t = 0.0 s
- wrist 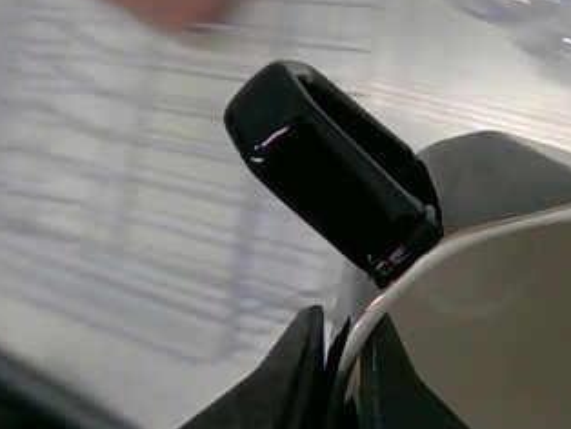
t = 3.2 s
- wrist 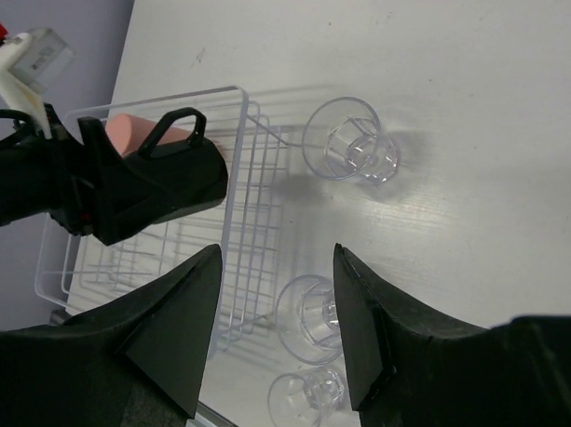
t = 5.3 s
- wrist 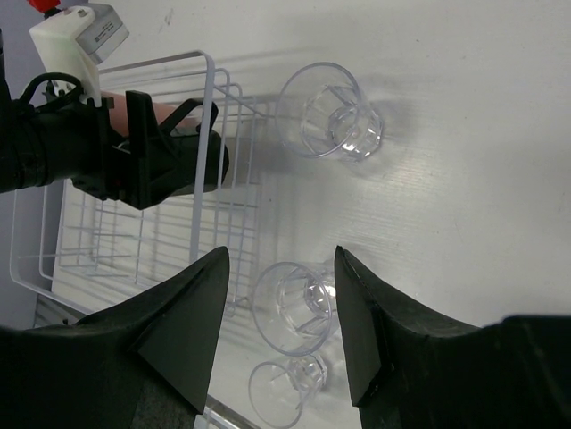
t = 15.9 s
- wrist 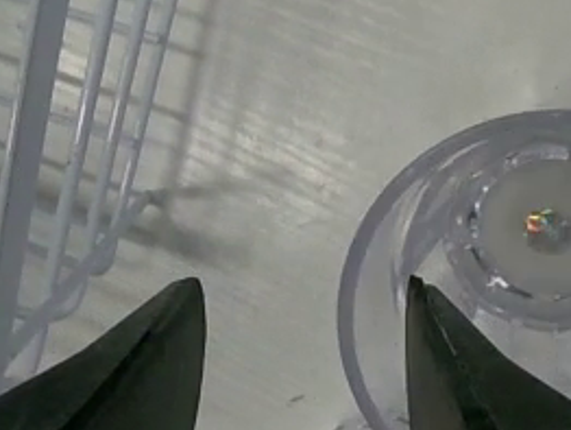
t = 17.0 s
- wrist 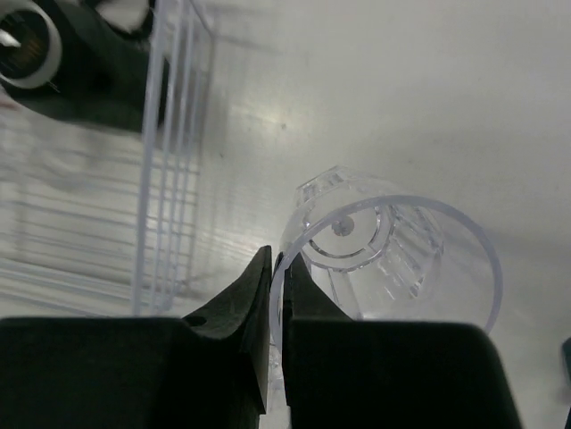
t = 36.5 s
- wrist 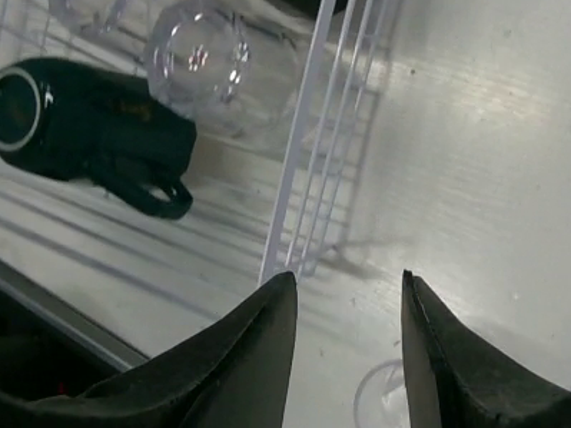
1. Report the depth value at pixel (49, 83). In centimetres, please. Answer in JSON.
{"estimate_cm": 33.7}
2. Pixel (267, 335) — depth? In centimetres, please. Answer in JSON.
{"estimate_cm": 11.7}
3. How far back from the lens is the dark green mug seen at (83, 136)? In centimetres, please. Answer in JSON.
{"estimate_cm": 35.0}
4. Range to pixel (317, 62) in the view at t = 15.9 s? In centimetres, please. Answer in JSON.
{"estimate_cm": 24.9}
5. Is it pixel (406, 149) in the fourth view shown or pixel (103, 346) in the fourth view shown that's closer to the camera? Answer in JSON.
{"estimate": "pixel (103, 346) in the fourth view shown"}
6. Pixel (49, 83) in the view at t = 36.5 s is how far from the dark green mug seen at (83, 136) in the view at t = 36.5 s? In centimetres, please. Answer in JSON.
{"estimate_cm": 3.4}
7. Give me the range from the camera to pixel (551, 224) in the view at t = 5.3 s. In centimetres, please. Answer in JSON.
{"estimate_cm": 28.8}
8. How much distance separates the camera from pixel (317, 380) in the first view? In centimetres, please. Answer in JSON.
{"estimate_cm": 11.1}
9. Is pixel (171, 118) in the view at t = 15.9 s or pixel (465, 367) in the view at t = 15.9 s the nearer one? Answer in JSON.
{"estimate": "pixel (465, 367) in the view at t = 15.9 s"}
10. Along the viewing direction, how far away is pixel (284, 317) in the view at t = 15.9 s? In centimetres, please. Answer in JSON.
{"estimate_cm": 27.1}
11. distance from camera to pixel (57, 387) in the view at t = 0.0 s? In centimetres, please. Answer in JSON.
{"estimate_cm": 61.5}
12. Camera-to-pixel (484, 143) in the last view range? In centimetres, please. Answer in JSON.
{"estimate_cm": 33.9}
